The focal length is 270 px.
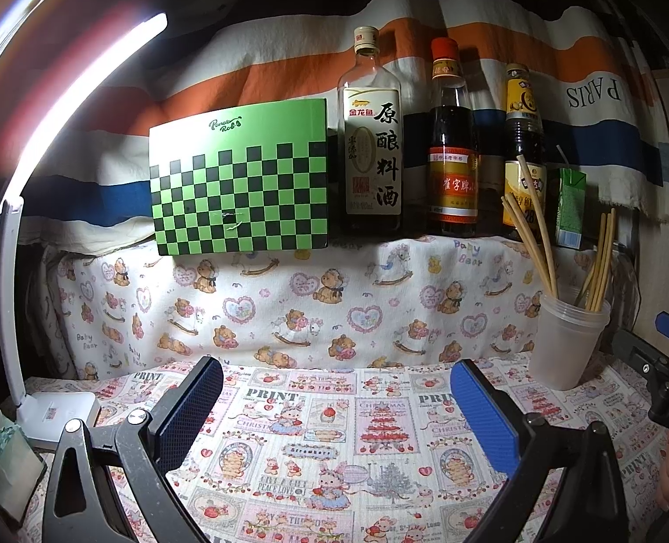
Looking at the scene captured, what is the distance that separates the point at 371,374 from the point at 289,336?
10.1cm

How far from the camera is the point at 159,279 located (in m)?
0.261

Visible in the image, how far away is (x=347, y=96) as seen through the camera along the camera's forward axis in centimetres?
23.9

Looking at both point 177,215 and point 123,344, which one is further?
point 123,344

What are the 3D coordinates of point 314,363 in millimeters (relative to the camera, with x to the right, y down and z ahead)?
(-23, 106, 296)

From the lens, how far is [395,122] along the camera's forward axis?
0.246m

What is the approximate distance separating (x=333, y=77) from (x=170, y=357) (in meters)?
0.437

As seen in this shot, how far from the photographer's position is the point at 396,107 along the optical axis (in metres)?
0.240

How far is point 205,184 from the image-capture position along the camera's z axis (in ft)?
0.697

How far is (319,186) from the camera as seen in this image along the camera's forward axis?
0.217 m

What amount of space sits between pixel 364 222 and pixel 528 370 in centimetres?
27.4

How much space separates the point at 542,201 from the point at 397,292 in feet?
0.730

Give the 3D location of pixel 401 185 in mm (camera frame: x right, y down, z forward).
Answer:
(71, -91, 269)

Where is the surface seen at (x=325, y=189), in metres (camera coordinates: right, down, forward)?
(-0.007, -0.068, 0.218)

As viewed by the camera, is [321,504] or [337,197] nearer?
[321,504]

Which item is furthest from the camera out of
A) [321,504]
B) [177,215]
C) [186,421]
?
[177,215]

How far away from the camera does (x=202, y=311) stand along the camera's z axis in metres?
0.274

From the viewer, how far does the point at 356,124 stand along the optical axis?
248 mm

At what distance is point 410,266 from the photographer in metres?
0.262

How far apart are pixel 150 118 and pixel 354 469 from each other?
1.409 feet

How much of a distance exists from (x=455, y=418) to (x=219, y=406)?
22.9 cm

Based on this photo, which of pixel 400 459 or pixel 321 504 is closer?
pixel 321 504

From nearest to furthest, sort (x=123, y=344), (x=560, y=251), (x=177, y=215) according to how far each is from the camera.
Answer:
(x=177, y=215) → (x=560, y=251) → (x=123, y=344)
